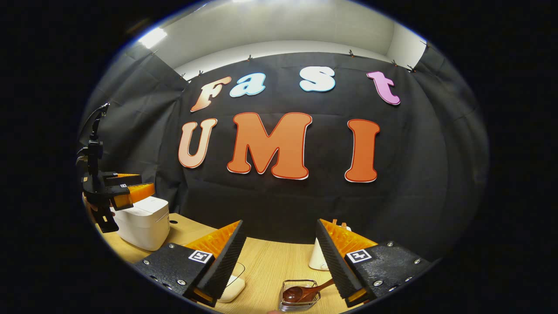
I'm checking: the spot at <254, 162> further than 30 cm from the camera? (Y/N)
Y

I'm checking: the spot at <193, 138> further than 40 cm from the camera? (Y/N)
Y

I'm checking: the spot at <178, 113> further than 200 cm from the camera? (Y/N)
N

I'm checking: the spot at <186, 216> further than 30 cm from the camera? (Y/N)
Y

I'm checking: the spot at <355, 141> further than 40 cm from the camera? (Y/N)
Y

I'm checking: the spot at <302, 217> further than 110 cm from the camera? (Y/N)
N

